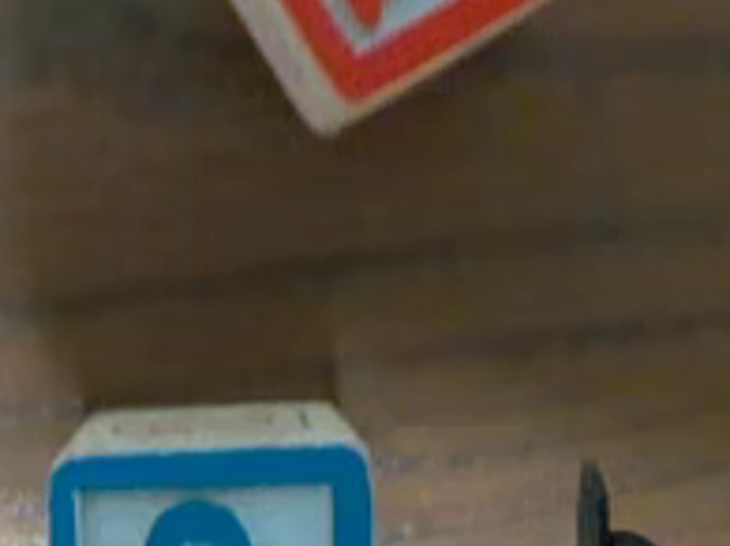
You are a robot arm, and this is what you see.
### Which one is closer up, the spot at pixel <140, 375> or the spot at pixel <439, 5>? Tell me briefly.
The spot at pixel <439, 5> sits closer.

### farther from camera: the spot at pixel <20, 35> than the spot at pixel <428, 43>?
yes

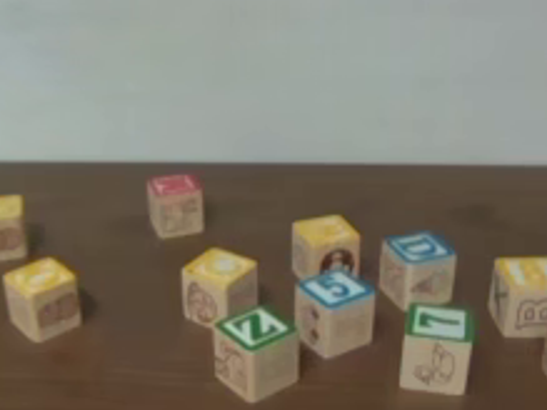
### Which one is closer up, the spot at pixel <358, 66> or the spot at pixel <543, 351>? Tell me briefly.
The spot at pixel <543, 351> sits closer.

